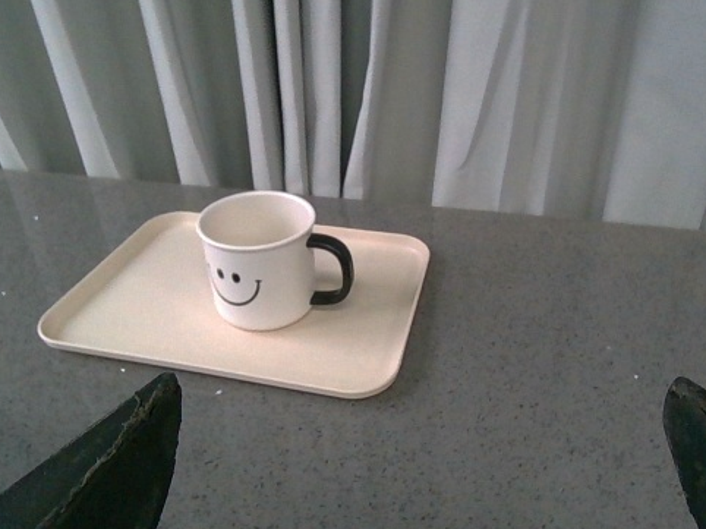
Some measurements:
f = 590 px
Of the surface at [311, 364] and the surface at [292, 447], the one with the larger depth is the surface at [311, 364].
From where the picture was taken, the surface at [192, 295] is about fifty-four centimetres away.
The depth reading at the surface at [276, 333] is forty-nine centimetres.
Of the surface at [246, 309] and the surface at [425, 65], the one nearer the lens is the surface at [246, 309].
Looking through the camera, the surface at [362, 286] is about fifty-four centimetres away.
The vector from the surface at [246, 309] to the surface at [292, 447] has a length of thirteen centimetres.
